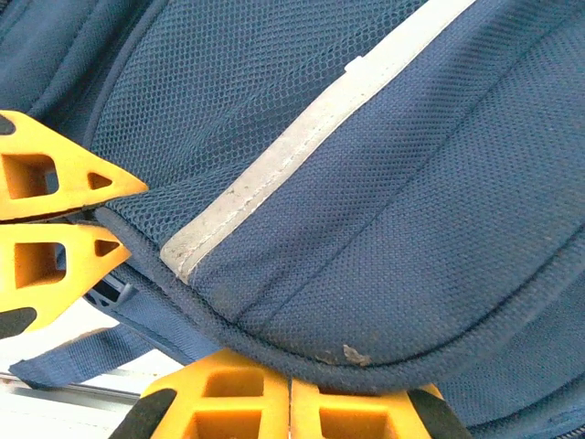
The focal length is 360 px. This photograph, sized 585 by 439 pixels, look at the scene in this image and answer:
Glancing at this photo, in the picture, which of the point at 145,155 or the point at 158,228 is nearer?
the point at 158,228

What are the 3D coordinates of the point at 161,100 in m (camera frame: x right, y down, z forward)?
(-0.043, -0.038, 0.115)

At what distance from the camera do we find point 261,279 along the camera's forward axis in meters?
0.08

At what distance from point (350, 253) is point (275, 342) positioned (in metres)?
0.02

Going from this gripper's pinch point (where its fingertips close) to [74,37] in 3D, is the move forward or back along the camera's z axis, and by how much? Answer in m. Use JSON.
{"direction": "forward", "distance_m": 0.032}

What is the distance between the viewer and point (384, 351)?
67 mm

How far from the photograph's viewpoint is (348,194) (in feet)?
0.26

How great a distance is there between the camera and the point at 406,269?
7.4 cm

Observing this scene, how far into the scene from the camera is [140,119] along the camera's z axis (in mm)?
116

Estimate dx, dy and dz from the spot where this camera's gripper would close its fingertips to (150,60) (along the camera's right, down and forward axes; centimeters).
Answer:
(-4.7, -8.6, 2.1)

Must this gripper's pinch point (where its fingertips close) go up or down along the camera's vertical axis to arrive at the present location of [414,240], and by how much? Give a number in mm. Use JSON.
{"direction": "up", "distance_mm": 31}

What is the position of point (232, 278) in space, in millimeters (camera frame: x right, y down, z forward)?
(-13, 13, 76)

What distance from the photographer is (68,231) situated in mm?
88

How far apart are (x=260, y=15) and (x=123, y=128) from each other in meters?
0.06

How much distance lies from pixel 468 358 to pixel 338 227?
3.5 cm

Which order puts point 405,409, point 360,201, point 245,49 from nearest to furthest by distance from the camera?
1. point 405,409
2. point 360,201
3. point 245,49

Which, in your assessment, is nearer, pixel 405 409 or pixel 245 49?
pixel 405 409

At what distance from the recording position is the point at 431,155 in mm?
85

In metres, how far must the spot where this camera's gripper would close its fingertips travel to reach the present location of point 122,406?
0.17

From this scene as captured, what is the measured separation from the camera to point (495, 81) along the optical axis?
0.288ft

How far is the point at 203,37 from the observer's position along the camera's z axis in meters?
0.11

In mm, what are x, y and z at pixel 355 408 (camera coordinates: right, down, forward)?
(10, 31, 58)

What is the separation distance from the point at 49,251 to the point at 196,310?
4.6 centimetres

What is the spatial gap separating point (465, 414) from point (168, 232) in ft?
0.34

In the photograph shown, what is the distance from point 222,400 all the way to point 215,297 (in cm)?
2.1

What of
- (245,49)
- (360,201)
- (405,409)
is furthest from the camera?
(245,49)

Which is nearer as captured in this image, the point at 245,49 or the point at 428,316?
the point at 428,316
